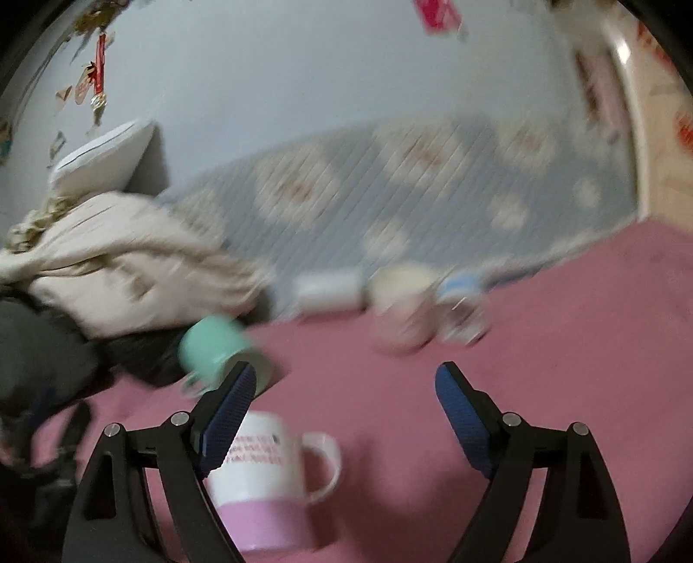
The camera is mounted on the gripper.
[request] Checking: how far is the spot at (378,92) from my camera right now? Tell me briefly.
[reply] It's roughly 20.1 inches from the lens.
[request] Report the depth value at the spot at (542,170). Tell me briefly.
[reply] It's about 18.0 inches away.
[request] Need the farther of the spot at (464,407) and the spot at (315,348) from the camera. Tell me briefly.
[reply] The spot at (315,348), I'd say.
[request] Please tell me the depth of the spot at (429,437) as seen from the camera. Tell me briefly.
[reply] The camera is 8.6 inches from the spot at (429,437).
